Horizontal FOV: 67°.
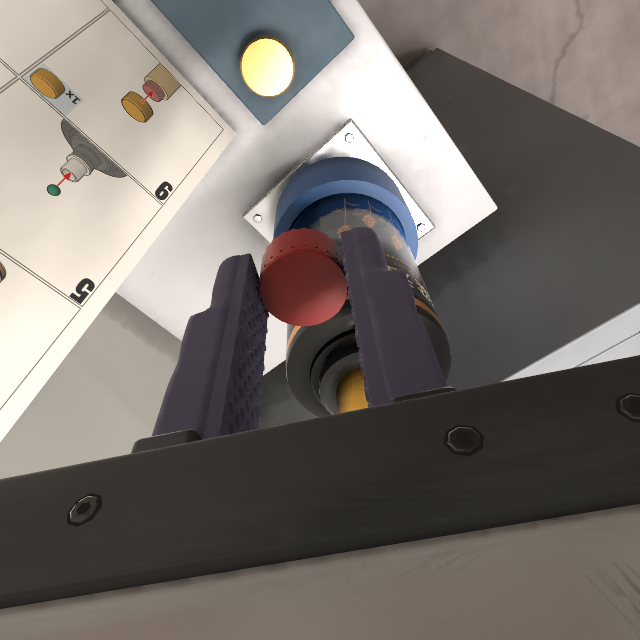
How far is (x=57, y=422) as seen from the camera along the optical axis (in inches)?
13.85

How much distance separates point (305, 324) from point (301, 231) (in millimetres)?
29

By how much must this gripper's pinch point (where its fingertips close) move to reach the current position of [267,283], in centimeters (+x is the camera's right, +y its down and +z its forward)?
(-1.0, 0.5, -1.1)

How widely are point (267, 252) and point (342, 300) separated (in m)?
0.027

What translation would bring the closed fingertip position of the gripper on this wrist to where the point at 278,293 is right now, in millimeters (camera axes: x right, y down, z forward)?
(-7, 8, -9)

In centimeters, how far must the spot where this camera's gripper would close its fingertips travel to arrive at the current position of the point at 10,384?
17.7

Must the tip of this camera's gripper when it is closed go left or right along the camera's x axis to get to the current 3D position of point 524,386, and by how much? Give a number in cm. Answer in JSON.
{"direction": "right", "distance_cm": 3.3}

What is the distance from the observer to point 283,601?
48 mm

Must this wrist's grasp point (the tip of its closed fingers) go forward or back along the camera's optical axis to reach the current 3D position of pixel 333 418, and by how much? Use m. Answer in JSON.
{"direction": "back", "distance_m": 0.085}

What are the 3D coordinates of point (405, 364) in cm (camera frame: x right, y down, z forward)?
(1.6, 0.8, 9.0)

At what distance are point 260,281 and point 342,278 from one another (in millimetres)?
24

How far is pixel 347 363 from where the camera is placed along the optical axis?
23.0cm

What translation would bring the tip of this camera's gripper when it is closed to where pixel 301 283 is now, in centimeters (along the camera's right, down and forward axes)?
(0.0, 0.5, -1.1)

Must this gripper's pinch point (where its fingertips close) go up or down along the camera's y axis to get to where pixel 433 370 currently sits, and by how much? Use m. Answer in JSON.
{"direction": "down", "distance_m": 0.025}

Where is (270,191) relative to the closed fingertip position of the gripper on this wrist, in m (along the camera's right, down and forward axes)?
(-0.035, -0.090, 0.243)

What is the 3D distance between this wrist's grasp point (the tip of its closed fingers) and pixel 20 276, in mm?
179

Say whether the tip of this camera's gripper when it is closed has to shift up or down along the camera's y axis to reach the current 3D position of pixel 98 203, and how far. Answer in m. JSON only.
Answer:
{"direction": "up", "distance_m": 0.053}

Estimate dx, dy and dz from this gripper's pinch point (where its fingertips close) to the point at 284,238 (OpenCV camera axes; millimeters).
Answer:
(-5, -8, -8)

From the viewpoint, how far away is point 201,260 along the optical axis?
1.427 feet

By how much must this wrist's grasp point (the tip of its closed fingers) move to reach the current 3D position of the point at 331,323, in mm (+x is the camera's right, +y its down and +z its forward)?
(11, 18, 82)
